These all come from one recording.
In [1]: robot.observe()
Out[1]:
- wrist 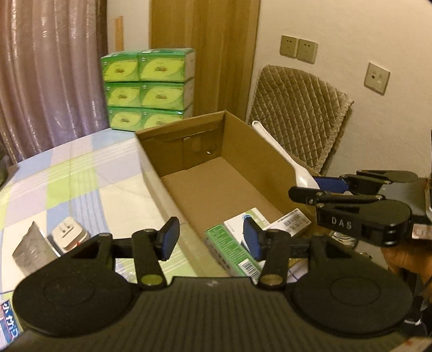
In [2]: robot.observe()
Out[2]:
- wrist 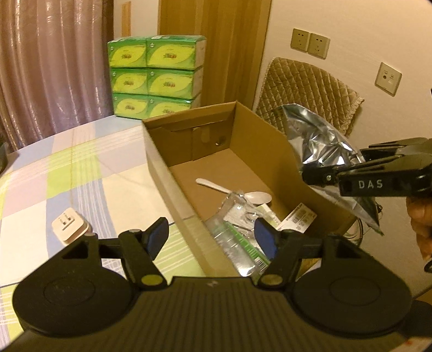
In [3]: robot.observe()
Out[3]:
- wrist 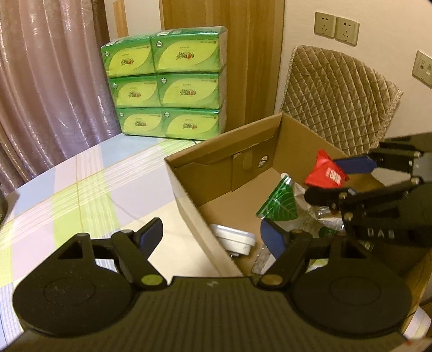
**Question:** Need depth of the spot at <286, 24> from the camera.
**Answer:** 0.605 m.

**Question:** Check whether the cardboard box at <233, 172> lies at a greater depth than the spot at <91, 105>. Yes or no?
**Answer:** No.

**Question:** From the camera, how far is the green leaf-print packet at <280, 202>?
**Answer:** 0.306 m.

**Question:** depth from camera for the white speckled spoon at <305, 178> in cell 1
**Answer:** 0.227 m.

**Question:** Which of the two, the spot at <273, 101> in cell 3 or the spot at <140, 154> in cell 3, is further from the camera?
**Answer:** The spot at <273, 101> in cell 3.

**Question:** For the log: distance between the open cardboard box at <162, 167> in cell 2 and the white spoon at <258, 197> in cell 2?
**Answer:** 0.198 m.

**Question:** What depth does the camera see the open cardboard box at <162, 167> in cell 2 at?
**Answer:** 0.276 m.

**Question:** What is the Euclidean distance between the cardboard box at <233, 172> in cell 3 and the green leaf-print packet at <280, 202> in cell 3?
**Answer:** 0.090 m.

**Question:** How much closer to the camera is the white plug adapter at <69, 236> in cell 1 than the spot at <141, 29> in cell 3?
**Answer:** 0.218 m.

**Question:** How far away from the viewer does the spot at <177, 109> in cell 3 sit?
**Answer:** 0.422 m.

